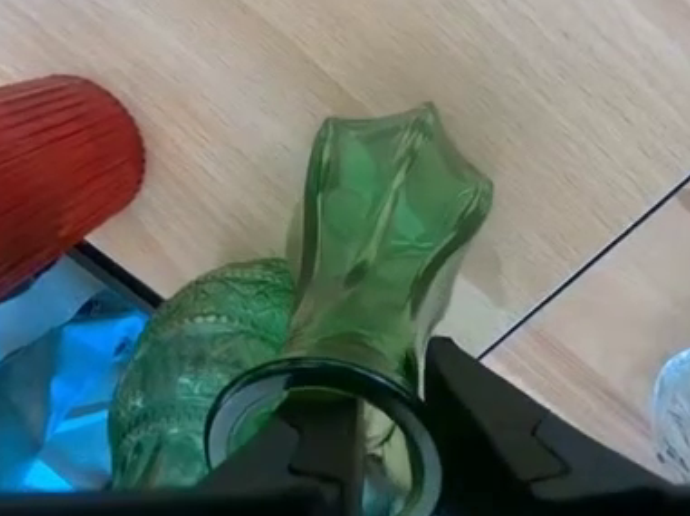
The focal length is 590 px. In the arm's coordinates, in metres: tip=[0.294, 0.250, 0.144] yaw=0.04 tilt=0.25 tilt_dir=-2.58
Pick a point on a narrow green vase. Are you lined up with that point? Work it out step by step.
Narrow green vase: at (375, 268)
Spot straight below the gripper: (402, 363)
Gap right in the picture ~ -0.008 m
Gap up in the picture ~ 0.011 m
Picture right, in the arm's axes = (cos(yaw), sin(yaw)) = (cos(0.04), sin(0.04)) = (0.999, 0.040)
Picture up, in the arm's axes = (-sin(yaw), cos(yaw)) = (-0.040, 0.999)
Move = gap right * picture right + gap up * picture up = -0.008 * (0.999, 0.040) + 0.011 * (-0.040, 0.999) = (-0.008, 0.011) m
Target = tip + move = (0.294, 0.250) + (-0.008, 0.011) = (0.286, 0.261) m
Distance to move = sqrt((-0.008)**2 + 0.011**2) = 0.014 m
Lined up (within 0.02 m)? 0.014 < 0.02, so yes
